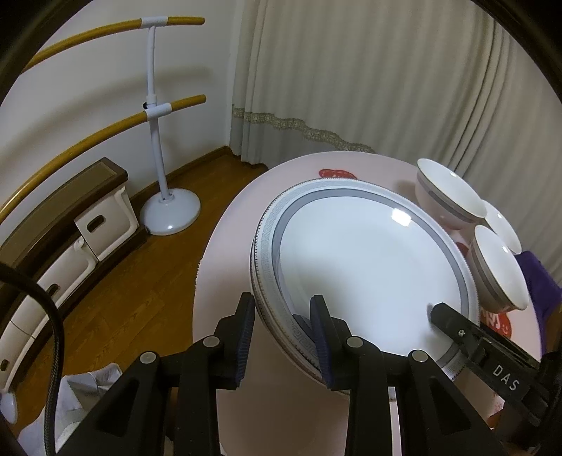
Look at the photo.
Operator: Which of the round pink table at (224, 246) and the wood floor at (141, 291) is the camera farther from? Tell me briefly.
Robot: Farther: the wood floor
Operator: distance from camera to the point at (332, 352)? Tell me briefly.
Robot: Around 0.068m.
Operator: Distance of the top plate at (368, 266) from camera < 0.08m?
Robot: no
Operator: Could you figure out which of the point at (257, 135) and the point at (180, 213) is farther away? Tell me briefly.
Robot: Looks like the point at (257, 135).
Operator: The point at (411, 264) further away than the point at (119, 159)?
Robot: no
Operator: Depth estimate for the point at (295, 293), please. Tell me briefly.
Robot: That's 0.147m.
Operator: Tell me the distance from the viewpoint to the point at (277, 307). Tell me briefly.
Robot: That's 0.110m.
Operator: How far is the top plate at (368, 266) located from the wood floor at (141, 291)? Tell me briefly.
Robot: Somewhere around 0.970m.
